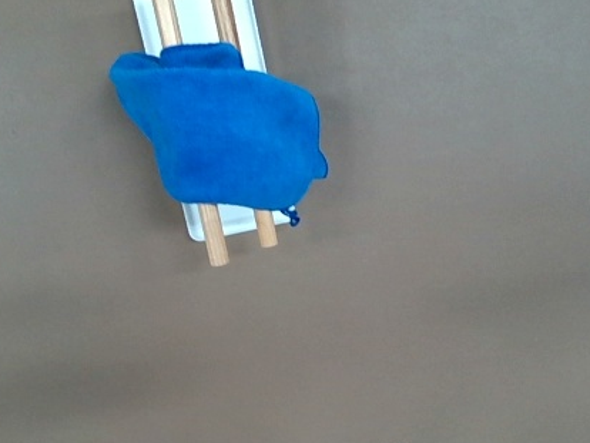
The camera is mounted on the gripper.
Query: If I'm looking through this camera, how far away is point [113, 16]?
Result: 506mm
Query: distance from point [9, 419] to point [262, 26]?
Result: 472mm
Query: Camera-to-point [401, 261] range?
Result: 568mm
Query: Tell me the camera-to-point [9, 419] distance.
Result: 545mm
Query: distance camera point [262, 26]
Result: 522mm
